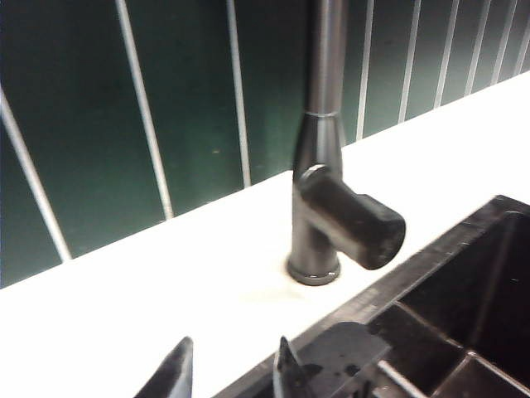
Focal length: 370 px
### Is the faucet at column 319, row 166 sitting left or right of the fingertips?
I'd say right.

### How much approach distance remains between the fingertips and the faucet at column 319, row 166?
I'd say 17.4 cm.

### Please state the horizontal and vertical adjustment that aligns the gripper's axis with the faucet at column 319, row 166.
It's 4.0 cm right and 2.6 cm down.

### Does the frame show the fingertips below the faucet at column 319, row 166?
Yes.

